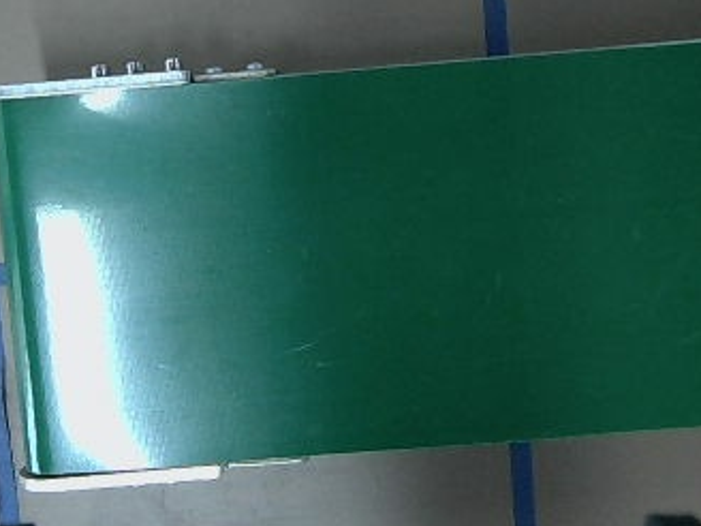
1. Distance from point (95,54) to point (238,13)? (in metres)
0.067
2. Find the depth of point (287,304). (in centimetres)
39.0
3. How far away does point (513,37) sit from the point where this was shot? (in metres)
0.447
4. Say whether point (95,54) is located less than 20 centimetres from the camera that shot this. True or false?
false
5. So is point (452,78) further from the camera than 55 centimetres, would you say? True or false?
false
